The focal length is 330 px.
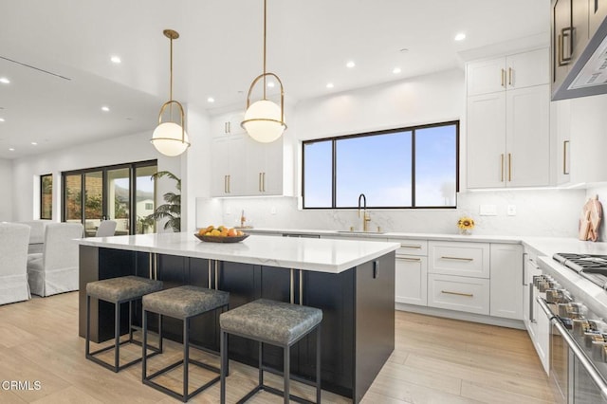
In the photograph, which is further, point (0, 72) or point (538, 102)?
point (0, 72)

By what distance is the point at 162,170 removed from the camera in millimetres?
6234

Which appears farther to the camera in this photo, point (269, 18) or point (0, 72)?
point (0, 72)

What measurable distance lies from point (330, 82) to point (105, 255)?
3.21 m

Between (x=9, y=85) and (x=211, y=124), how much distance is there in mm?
2624

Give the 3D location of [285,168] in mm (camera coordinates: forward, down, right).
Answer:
(4902, -497, -259)

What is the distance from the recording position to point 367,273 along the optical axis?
82.4 inches

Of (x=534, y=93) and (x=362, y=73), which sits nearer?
(x=534, y=93)

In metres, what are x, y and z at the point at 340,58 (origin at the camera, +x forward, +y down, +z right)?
(3.65, -1.58, 0.40)

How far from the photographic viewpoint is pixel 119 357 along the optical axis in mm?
2564

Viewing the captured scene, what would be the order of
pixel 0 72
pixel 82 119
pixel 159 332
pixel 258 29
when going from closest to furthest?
pixel 159 332, pixel 258 29, pixel 0 72, pixel 82 119

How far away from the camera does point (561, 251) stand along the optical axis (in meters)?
2.14

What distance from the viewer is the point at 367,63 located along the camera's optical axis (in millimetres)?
3754

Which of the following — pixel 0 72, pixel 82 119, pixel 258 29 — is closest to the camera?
pixel 258 29

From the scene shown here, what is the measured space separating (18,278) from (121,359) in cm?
266

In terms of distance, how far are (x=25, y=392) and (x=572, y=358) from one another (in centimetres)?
294

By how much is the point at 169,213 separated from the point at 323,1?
410 centimetres

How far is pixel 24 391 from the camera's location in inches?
81.8

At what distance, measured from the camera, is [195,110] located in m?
5.30

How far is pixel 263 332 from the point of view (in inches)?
65.6

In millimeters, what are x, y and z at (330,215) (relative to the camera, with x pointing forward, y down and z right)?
(4762, 197, 387)

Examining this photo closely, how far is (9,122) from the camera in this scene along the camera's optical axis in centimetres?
623

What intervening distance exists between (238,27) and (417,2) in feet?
5.12
